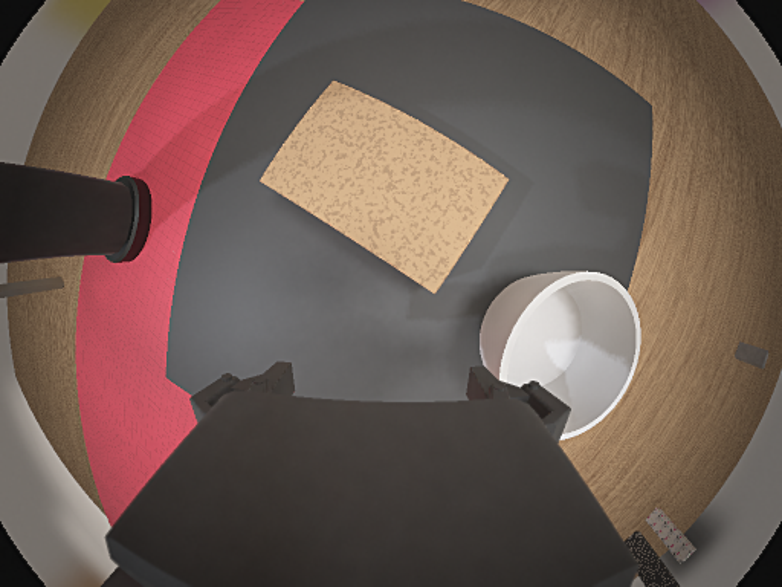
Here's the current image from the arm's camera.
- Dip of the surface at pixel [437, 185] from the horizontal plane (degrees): 0
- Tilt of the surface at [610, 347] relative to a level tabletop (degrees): 86
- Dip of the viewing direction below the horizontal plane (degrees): 83
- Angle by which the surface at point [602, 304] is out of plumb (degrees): 5
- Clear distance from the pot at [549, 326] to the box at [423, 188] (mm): 40
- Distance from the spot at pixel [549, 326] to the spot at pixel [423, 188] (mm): 137
